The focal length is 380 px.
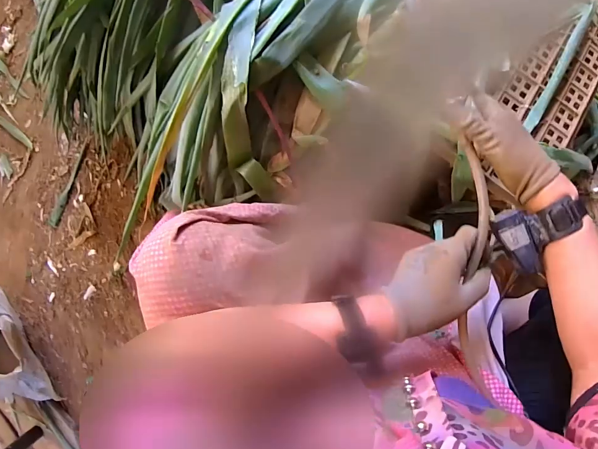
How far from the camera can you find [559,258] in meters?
0.312

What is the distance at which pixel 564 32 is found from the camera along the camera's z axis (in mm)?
494

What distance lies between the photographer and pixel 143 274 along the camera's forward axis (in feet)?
1.187

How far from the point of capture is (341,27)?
475 mm

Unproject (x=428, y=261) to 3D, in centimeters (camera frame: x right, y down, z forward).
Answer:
(12.0, 3.7, 34.5)

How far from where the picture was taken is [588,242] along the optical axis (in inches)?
11.32

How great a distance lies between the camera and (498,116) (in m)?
0.357

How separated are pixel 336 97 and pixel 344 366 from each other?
13.94 inches

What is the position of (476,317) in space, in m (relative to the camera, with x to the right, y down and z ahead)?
(0.247, 0.140, 0.496)

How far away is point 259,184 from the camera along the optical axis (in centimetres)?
56.7

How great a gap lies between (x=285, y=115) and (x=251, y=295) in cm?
26.7

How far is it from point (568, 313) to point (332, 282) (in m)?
0.289

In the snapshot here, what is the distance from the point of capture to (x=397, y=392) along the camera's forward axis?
0.992 feet

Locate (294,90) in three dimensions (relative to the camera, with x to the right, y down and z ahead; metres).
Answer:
(-0.010, -0.184, 0.507)

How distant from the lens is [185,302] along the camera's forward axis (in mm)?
348

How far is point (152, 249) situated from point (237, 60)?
26.1cm

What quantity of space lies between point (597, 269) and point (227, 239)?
0.368 metres
